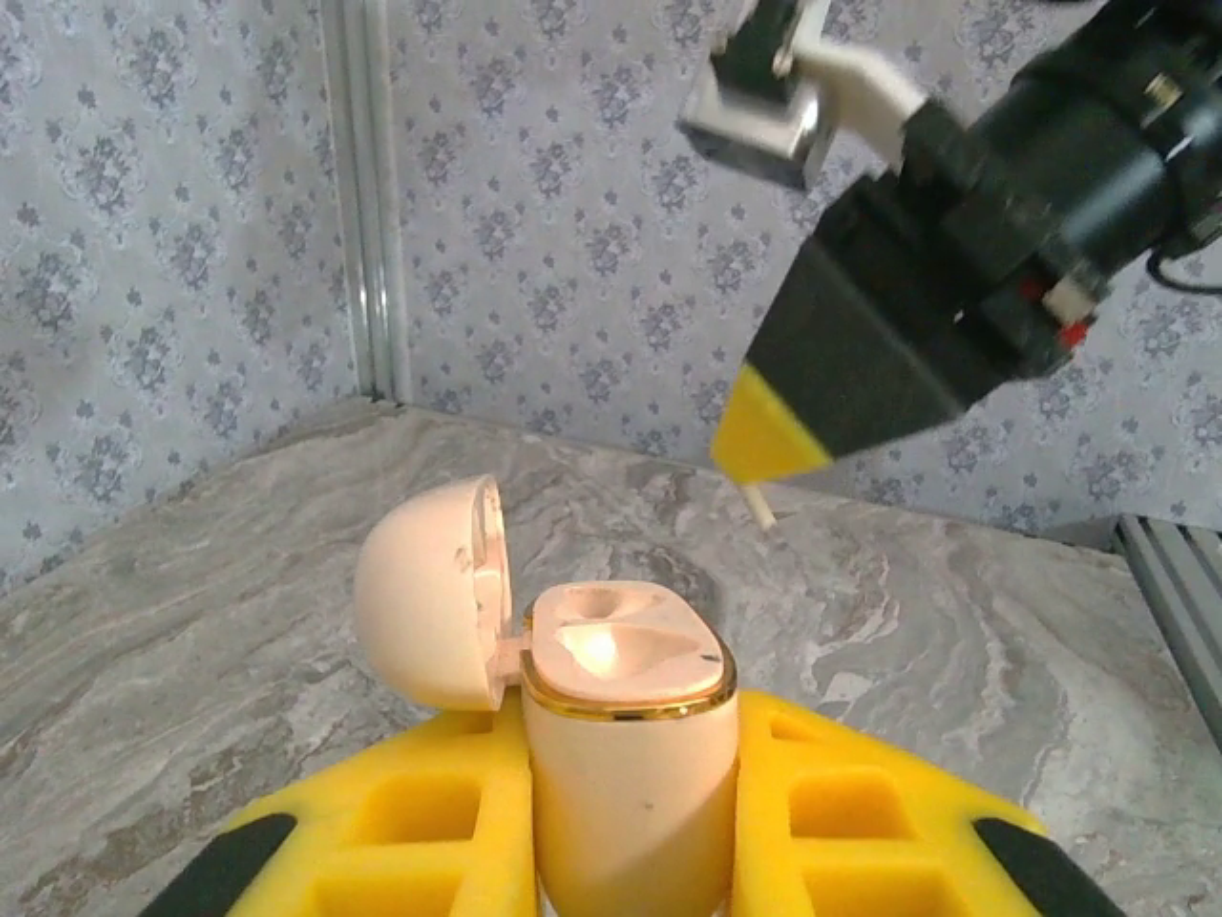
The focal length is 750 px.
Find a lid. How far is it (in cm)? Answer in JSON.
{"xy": [434, 602], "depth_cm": 6.9}
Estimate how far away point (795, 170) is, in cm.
19.8
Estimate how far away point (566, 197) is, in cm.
67.8
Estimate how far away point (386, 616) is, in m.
0.070
